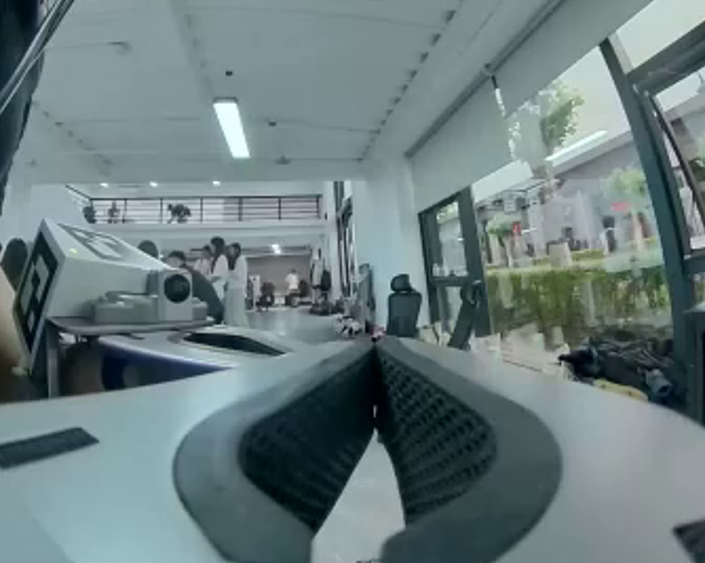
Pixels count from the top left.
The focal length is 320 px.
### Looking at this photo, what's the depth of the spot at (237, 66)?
Around 2.08 m.

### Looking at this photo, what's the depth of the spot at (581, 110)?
Around 1.31 m.

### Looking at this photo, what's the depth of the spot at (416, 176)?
Around 3.33 m.

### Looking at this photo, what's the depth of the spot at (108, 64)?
Around 1.79 m.

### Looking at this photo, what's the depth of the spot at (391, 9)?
Around 1.57 m.

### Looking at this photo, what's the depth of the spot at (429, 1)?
Around 1.49 m.

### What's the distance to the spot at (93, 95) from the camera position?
Somewhere near 2.16 m.

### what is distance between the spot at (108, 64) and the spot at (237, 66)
roughly 1.08 m

